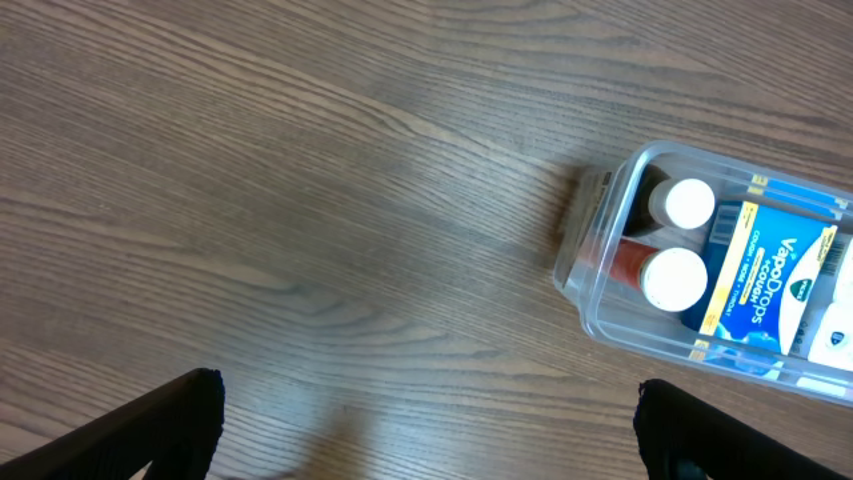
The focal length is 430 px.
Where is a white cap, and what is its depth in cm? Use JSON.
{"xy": [673, 275], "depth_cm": 22.7}
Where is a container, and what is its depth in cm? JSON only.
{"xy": [641, 328], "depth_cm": 30.5}
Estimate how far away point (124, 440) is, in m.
0.07
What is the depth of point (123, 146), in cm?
33.4
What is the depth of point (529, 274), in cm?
36.8
